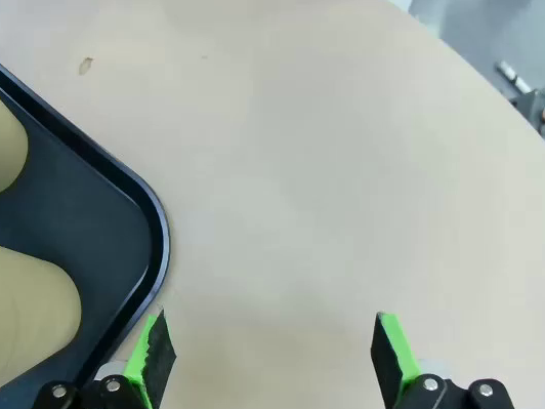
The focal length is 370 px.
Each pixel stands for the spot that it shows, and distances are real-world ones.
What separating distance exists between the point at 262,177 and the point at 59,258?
0.155 meters

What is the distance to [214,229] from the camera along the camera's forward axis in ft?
0.824

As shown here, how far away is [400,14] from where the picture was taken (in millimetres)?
316

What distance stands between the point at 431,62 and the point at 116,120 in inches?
10.98

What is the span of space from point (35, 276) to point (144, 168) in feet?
0.366

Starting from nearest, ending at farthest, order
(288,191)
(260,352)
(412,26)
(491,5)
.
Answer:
(260,352) < (288,191) < (412,26) < (491,5)

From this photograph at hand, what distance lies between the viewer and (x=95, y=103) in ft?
0.842

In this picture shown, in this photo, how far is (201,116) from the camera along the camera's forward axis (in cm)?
26.6

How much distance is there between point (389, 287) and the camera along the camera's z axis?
261 millimetres

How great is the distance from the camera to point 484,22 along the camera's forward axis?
146.2 centimetres

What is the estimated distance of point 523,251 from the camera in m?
0.285

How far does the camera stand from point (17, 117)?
0.792ft

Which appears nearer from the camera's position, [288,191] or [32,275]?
[32,275]

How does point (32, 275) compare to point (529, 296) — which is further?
point (529, 296)

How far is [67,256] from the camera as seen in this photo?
8.99 inches

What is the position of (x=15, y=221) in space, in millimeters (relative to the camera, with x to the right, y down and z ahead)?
(-188, 11, 227)

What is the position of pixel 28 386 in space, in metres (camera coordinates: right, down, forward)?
(-0.177, 0.130, 0.204)

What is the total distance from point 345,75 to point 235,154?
0.378 feet

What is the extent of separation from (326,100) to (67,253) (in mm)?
223

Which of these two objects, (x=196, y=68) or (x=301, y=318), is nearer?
(x=301, y=318)

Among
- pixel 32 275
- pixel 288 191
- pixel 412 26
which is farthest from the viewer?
pixel 412 26

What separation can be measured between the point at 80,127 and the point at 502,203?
0.358 metres

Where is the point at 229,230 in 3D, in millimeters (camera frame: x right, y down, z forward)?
(-29, 17, 252)
